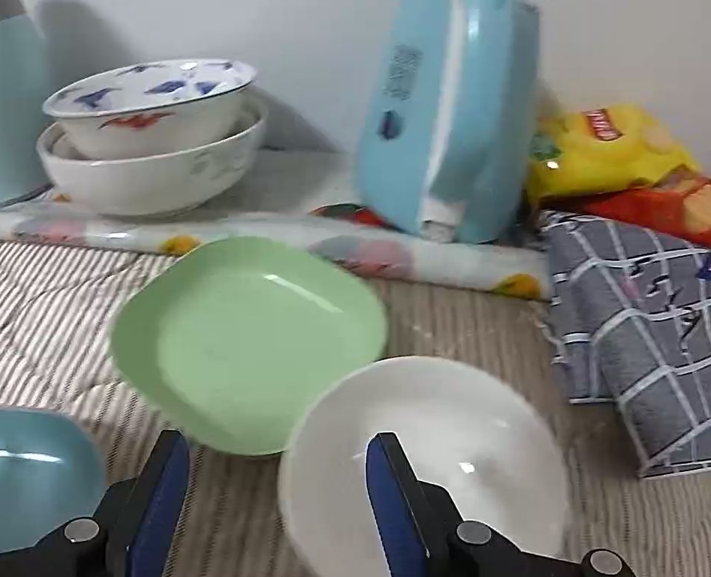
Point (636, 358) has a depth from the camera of 23.8 cm.
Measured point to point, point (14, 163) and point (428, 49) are 37.4 cm apart.
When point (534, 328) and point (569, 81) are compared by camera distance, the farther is point (569, 81).
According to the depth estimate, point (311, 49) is 40.7 cm from the camera.
